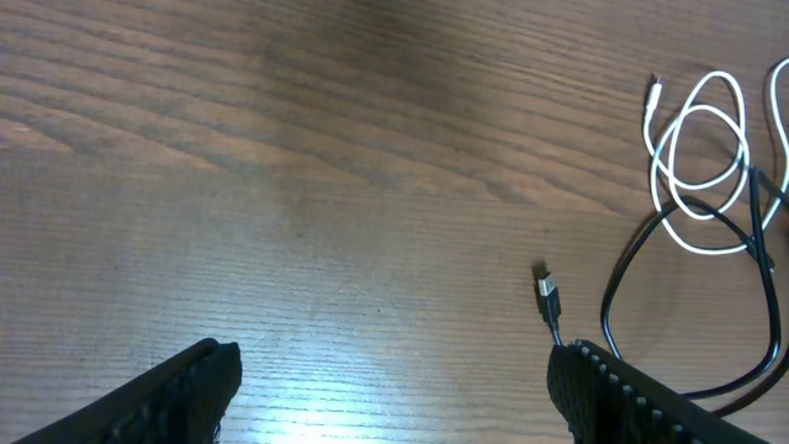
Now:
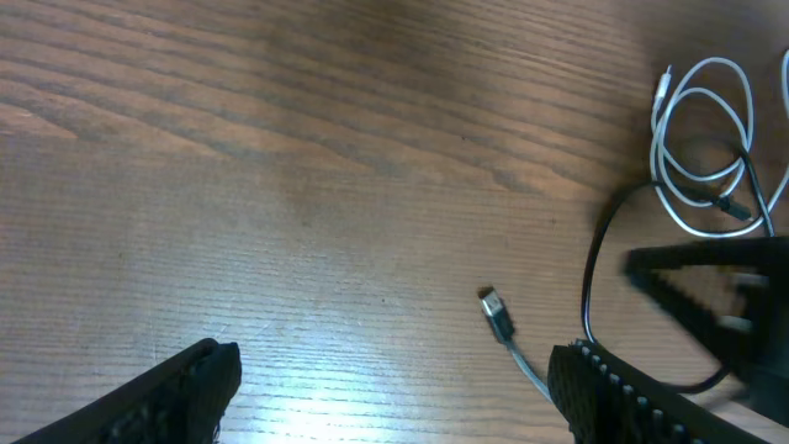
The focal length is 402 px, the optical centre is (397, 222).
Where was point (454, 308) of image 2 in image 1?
[449, 318]
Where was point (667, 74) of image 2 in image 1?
[657, 85]
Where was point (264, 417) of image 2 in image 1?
[260, 429]
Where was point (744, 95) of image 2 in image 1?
[738, 106]
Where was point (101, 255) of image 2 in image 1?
[97, 268]
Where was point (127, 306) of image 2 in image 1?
[123, 318]
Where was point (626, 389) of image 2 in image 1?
on the gripper
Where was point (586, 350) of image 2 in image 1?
on the gripper
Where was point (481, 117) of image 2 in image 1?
[474, 129]
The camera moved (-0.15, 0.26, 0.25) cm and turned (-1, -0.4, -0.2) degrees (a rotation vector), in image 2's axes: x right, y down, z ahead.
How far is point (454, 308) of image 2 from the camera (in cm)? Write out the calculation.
Same point in image 1: (449, 318)
Lens distortion: small
Corrected for the turn = (449, 318) rotated by (1, 0.4, 0.2) degrees = (451, 311)
Parallax in x = 451 - 454 = -3 px, too small to triangulate
Depth ≈ 26.3 cm
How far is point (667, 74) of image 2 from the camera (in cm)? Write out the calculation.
Same point in image 1: (657, 85)
Lens distortion: small
Corrected for the turn = (657, 85) rotated by (1, 0.4, 0.2) degrees = (663, 77)
Parallax in x = 663 - 667 = -4 px, too small to triangulate
Depth ≈ 29.0 cm
